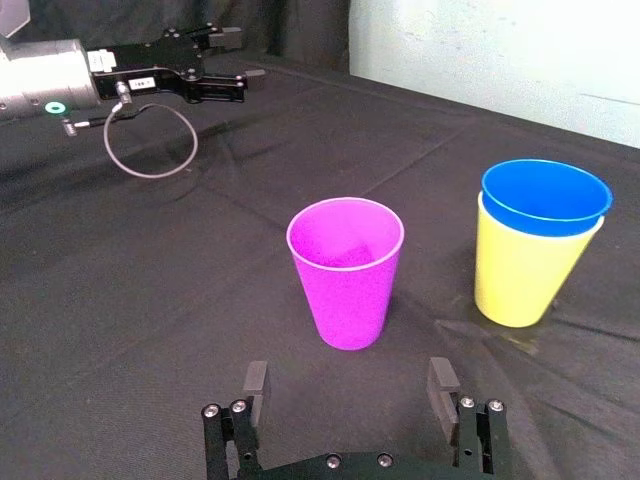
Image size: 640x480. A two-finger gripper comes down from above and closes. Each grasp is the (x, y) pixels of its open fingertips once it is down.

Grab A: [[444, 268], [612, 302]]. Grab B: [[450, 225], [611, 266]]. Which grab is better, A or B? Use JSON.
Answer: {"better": "B", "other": "slips"}

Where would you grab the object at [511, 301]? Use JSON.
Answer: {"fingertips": [[457, 209], [613, 249]]}

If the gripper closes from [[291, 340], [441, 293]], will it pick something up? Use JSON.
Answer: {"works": false, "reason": "slips"}

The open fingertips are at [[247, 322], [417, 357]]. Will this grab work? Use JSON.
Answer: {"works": false, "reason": "misses"}

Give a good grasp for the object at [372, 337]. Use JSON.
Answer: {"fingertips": [[275, 272], [418, 265]]}

